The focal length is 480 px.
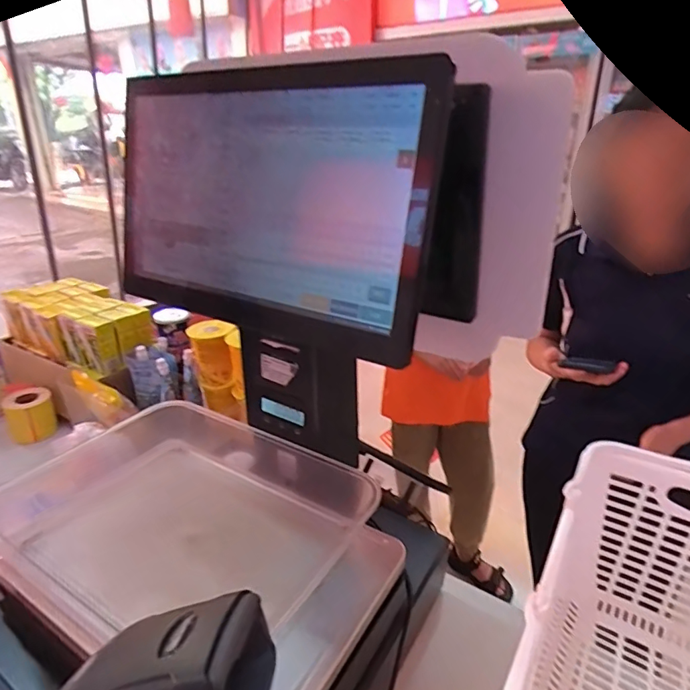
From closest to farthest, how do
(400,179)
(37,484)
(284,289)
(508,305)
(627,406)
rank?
(400,179) → (284,289) → (508,305) → (37,484) → (627,406)

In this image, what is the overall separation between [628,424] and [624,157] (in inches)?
17.52

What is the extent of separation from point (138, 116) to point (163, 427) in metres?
0.404

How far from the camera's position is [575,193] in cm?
80.8

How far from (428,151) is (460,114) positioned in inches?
3.65

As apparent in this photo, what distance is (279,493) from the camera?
22.68 inches

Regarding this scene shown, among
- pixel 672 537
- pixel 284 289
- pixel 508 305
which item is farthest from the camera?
pixel 672 537

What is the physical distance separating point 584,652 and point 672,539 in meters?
0.175

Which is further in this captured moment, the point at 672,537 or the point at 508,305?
the point at 672,537

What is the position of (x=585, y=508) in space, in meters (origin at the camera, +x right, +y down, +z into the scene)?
(0.313, 0.212, 0.627)

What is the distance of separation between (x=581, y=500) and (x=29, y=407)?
3.102 feet

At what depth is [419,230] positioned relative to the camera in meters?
0.385

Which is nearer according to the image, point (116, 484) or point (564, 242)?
point (116, 484)

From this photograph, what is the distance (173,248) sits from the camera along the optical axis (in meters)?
0.510

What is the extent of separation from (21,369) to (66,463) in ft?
1.396

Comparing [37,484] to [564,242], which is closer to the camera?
[37,484]

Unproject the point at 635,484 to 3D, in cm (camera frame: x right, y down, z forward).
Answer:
(36.1, 17.4, 59.9)

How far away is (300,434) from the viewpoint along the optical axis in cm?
58.3

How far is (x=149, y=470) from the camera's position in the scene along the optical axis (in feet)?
2.051

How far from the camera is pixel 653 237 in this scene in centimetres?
83.3

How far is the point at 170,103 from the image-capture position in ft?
1.605

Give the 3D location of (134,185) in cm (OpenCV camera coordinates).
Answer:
(-23.9, -18.1, 54.9)

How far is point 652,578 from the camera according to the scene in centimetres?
61.0
